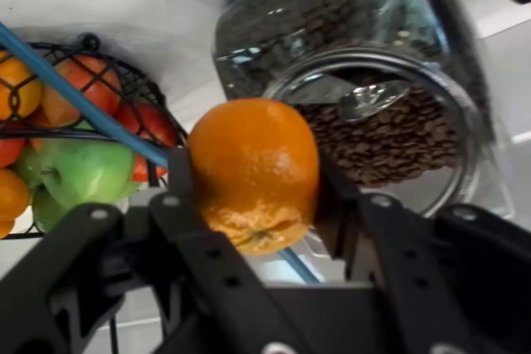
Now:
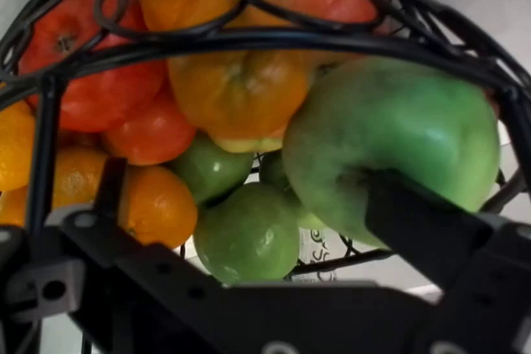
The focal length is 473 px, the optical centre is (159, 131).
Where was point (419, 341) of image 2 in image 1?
on the gripper
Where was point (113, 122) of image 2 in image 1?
out of view
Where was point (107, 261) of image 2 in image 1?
on the gripper
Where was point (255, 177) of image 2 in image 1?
hidden
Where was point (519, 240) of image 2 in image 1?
on the gripper
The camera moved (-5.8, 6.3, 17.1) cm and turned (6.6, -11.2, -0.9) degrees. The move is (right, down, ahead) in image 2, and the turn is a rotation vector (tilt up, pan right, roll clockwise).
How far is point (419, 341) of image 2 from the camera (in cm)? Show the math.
Match in image 1: it moves with the camera, so can't triangulate
Estimated depth: about 7.3 cm
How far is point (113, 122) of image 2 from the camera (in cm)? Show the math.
Match in image 1: out of view, so can't triangulate
Estimated depth: about 21.7 cm
